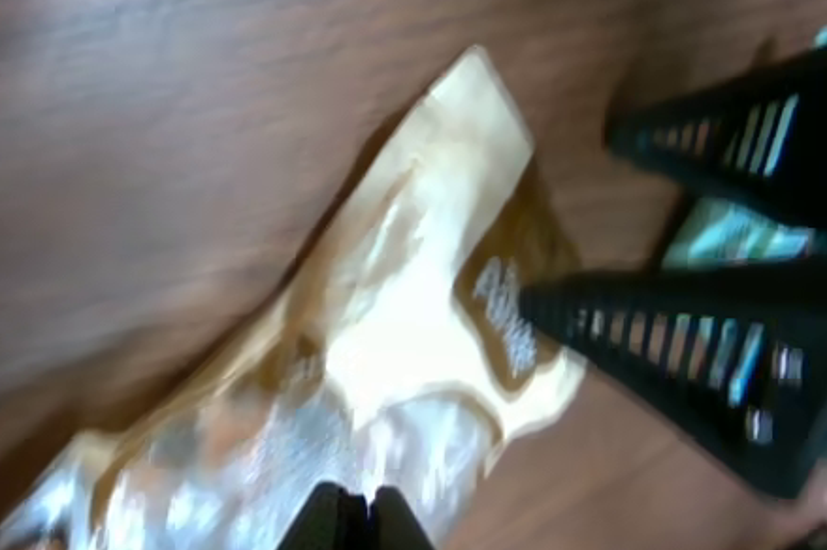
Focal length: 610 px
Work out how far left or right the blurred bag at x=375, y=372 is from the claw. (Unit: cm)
0.7 centimeters to the right

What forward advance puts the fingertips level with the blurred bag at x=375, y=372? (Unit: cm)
about 11.1 centimeters

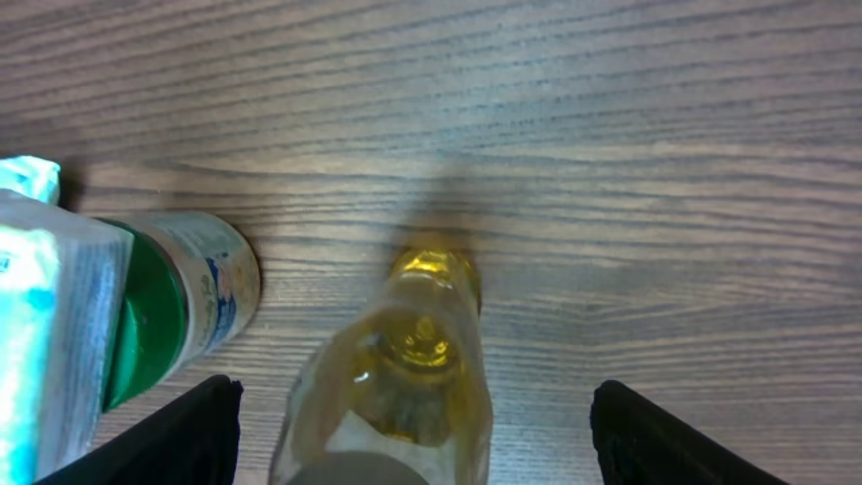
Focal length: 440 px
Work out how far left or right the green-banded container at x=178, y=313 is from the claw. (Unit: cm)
8.6 centimeters to the left

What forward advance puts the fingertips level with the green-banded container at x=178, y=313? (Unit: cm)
about 5.3 centimeters

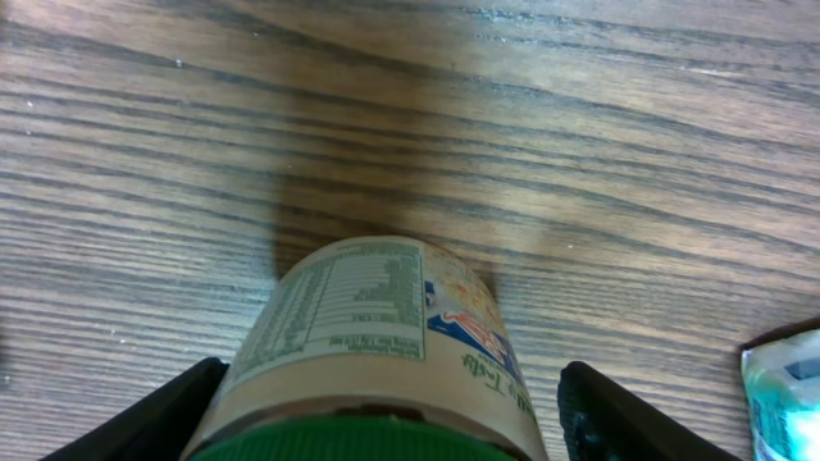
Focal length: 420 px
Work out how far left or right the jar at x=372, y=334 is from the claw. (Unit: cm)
0.6 centimeters to the left

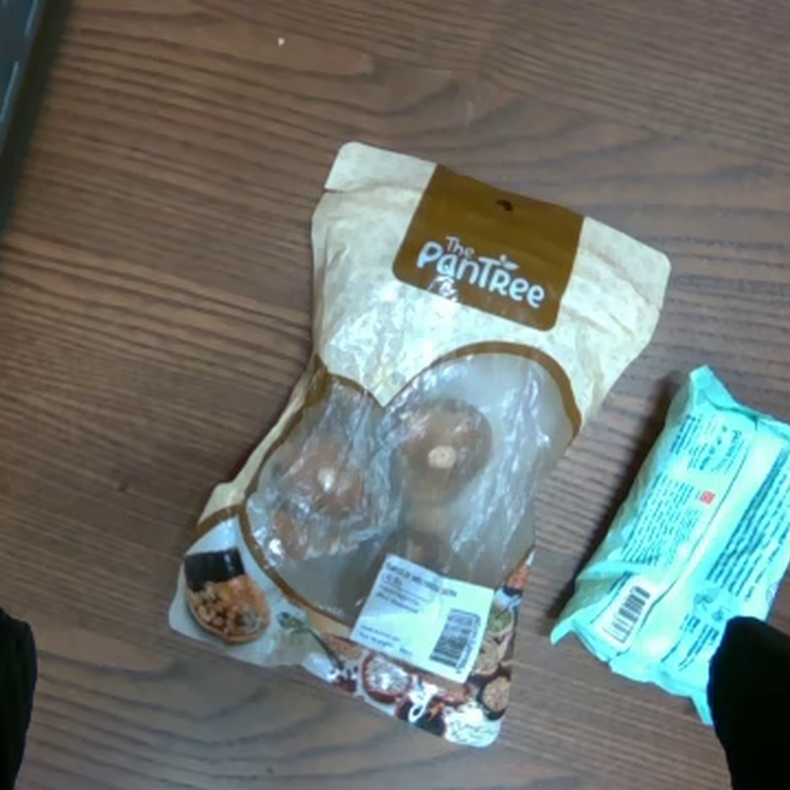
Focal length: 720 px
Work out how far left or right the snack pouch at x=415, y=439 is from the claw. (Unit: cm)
2.0 centimeters to the right

